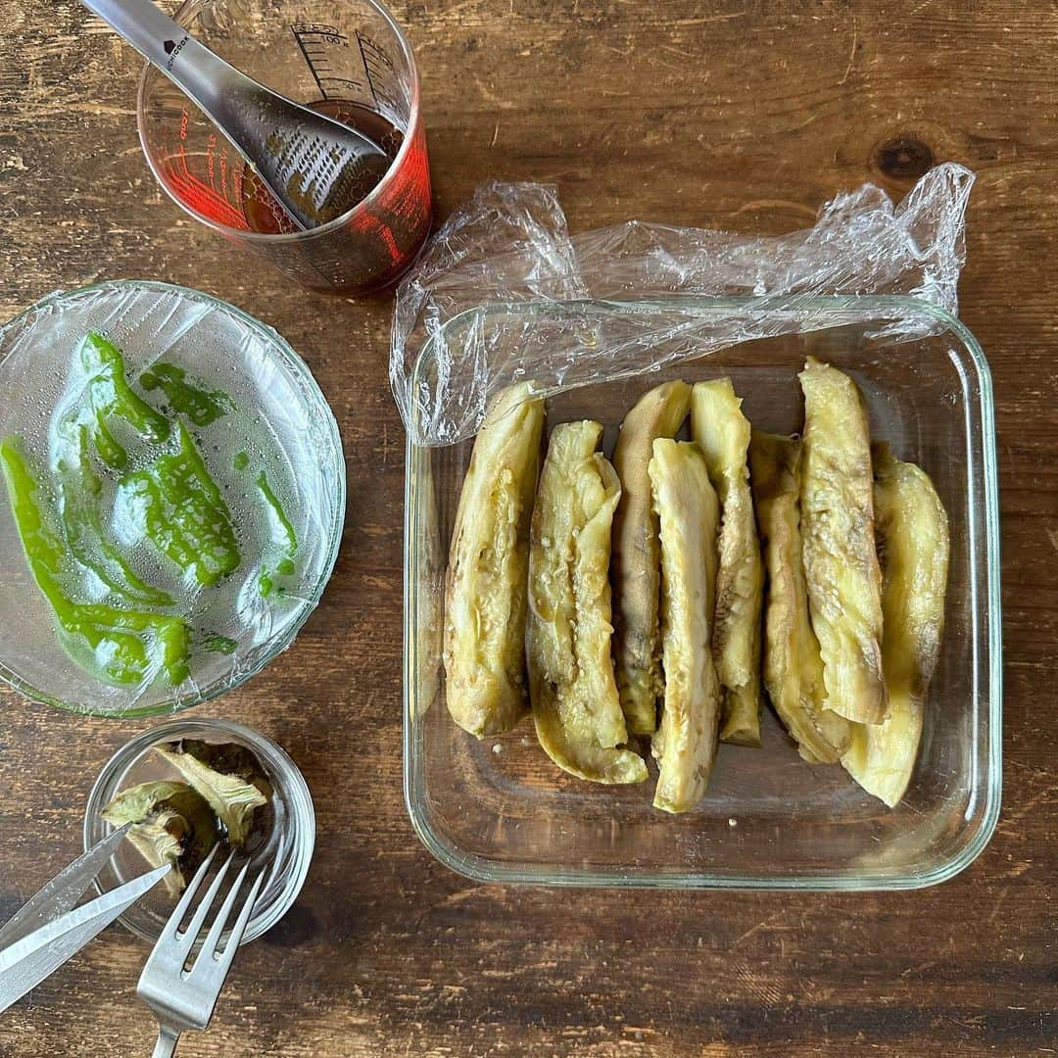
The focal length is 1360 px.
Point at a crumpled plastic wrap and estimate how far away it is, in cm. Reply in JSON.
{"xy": [656, 290], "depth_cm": 43.9}
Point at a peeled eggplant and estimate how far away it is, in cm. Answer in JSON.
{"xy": [687, 622], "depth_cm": 39.3}
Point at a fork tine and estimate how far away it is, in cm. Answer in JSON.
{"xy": [238, 929], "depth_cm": 42.4}
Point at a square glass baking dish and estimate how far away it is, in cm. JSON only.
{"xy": [768, 782], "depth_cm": 44.3}
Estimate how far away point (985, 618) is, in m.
0.427
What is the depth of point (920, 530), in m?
0.417
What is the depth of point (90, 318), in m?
0.420
